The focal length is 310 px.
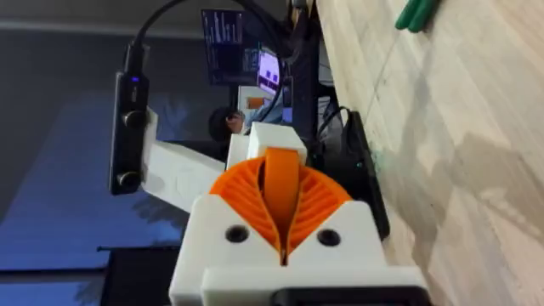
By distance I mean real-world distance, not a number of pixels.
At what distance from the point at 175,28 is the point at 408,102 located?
2.740m

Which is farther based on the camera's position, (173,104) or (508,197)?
(173,104)

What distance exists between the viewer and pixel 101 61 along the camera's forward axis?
95.93 inches

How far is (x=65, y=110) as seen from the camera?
7.116 ft

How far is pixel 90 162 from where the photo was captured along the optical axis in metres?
2.023

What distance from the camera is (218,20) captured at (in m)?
1.682

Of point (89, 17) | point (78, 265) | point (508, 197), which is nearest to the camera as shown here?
point (508, 197)

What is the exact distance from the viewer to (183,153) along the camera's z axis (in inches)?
12.93

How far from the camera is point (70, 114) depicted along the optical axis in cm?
216.0

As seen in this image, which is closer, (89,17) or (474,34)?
(474,34)

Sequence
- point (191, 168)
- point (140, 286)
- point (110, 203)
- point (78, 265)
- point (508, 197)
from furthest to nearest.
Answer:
point (110, 203) → point (78, 265) → point (140, 286) → point (191, 168) → point (508, 197)

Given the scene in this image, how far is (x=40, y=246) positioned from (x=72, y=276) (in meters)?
0.258

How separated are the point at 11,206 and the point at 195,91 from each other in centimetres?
141.3

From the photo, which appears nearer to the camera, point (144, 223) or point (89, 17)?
point (144, 223)

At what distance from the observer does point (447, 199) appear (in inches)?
10.97

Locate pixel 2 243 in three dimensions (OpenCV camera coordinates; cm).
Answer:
(-149.2, 51.9, 169.4)

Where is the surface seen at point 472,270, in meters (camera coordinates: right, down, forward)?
(0.157, 0.098, 0.248)

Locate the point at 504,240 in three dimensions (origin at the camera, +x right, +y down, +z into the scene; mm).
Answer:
(161, 65, 219)

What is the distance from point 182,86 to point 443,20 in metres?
2.492

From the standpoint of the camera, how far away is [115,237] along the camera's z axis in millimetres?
1839

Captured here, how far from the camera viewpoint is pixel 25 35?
237.4 cm

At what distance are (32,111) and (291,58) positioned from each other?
198.9cm

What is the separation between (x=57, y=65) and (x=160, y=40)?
81.1cm
